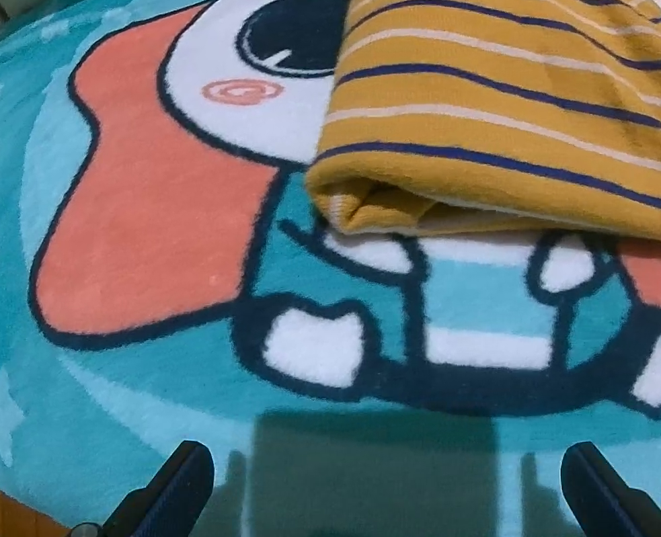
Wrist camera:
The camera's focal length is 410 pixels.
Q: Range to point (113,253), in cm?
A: 18.6 centimeters
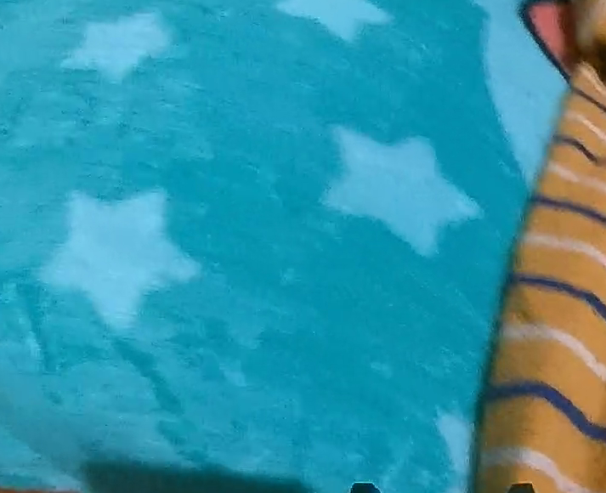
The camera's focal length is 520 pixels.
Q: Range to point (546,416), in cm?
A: 13.6 centimeters
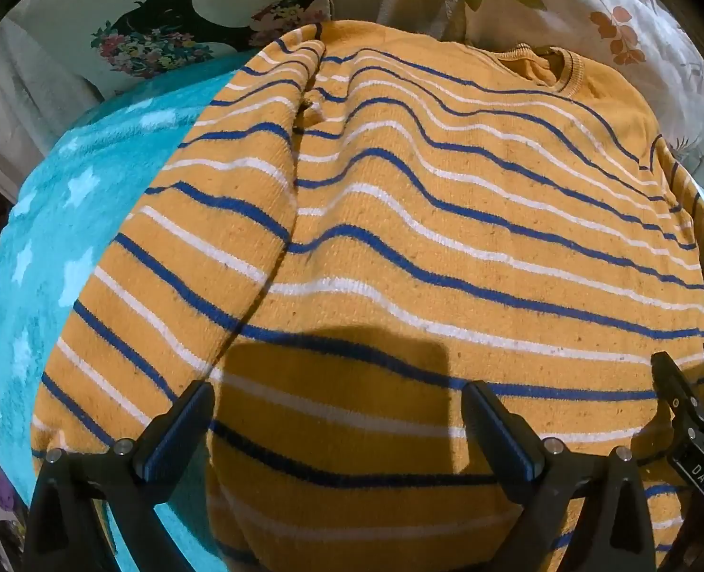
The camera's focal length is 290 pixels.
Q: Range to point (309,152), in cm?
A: 15.1 centimeters
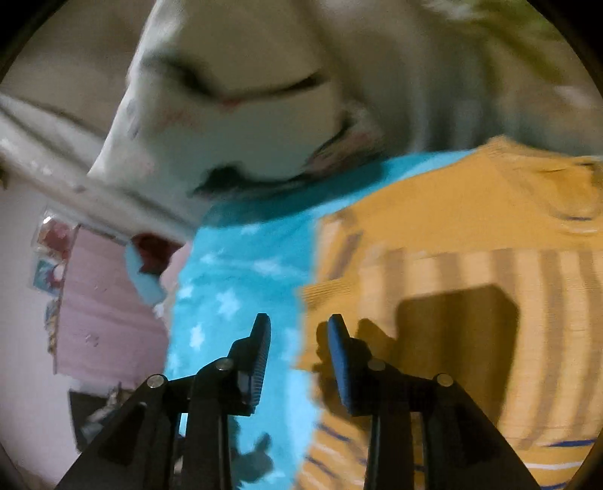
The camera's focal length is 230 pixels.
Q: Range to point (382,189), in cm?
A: 20.2 centimeters
